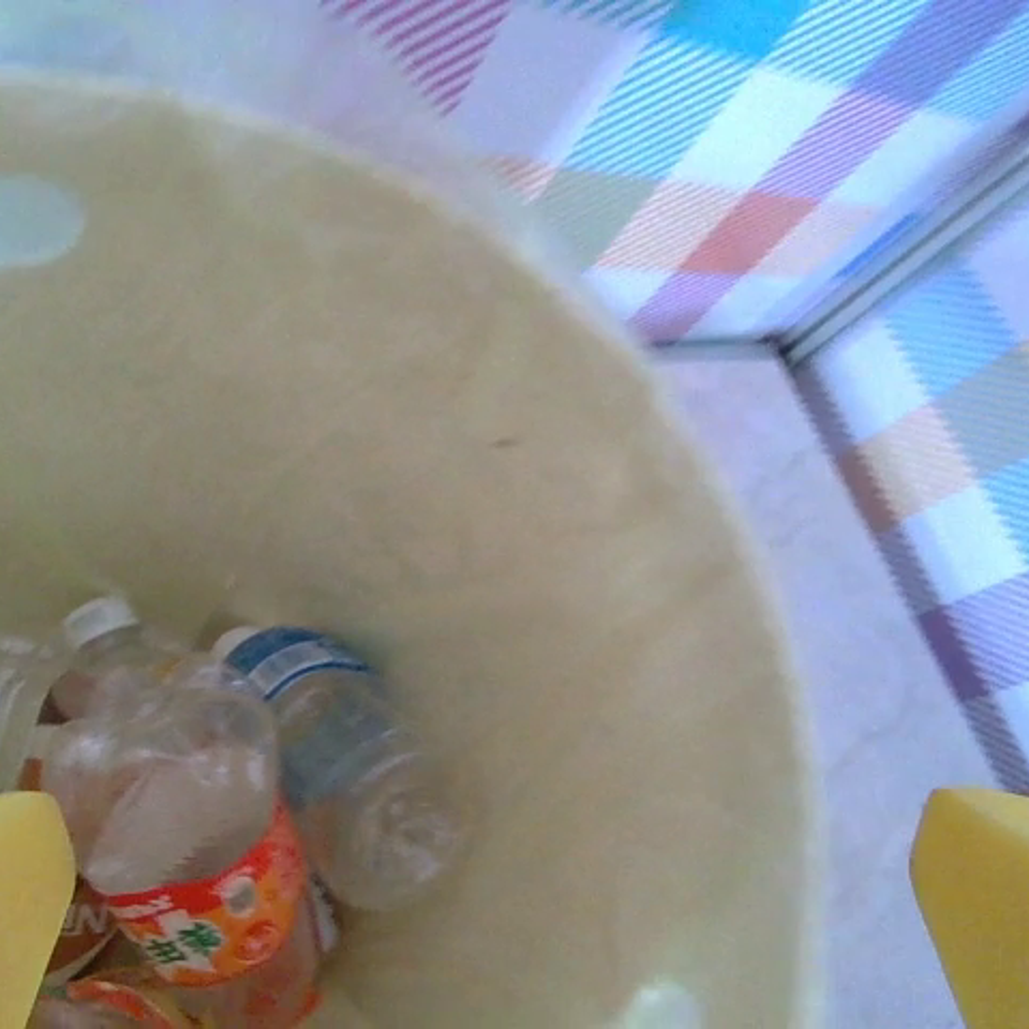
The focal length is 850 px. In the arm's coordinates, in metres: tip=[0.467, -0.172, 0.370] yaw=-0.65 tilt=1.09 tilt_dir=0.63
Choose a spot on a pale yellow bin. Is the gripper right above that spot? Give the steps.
Pale yellow bin: at (148, 344)
Spot straight below the gripper: (163, 963)
Offset right in the image ≈ -0.047 m
Offset up in the image ≈ 0.151 m
Image right, in the arm's axes = (cos(yaw), sin(yaw)) = (cos(-0.65), sin(-0.65)) = (0.796, -0.605)
Image up, in the arm's axes = (-sin(yaw), cos(yaw)) = (0.605, 0.796)
Move = offset right × image right + offset up × image up = -0.047 × (0.796, -0.605) + 0.151 × (0.605, 0.796) = (0.054, 0.149) m
Goal = tip + move = (0.467, -0.172) + (0.054, 0.149) = (0.521, -0.023) m
Length of the move = √(0.054² + 0.149²) = 0.158 m
Lined up (within 0.02 m)? 0.158 ≥ 0.02, so no
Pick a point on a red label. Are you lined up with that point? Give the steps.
Red label: at (206, 931)
Spot straight below the gripper: (163, 963)
Offset right in the image ≈ 0.008 m
Offset up in the image ≈ 0.007 m
Image right, in the arm's axes = (cos(yaw), sin(yaw)) = (cos(-0.65), sin(-0.65)) = (0.796, -0.605)
Image up, in the arm's axes = (-sin(yaw), cos(yaw)) = (0.605, 0.796)
Move = offset right × image right + offset up × image up = 0.008 × (0.796, -0.605) + 0.007 × (0.605, 0.796) = (0.011, 0.001) m
Goal = tip + move = (0.467, -0.172) + (0.011, 0.001) = (0.478, -0.171) m
Length of the move = √(0.011² + 0.001²) = 0.011 m
Lined up (within 0.02 m)? 0.011 < 0.02, so yes
